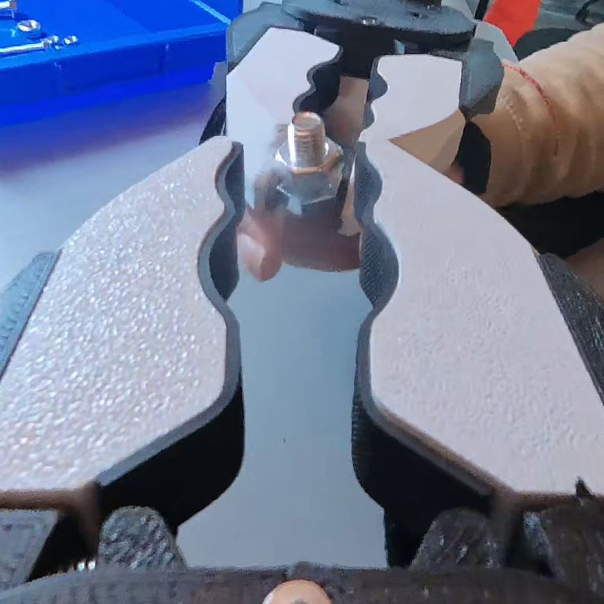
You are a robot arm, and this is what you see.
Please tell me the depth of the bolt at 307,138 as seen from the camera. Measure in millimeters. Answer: about 130 millimeters
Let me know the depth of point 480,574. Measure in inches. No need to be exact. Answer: about 2 inches
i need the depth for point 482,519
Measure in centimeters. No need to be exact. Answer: about 7 centimeters
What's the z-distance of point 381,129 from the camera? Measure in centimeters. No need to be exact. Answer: about 16 centimeters
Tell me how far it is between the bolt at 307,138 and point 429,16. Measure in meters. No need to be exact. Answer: about 0.13 meters
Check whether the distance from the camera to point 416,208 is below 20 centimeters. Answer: yes
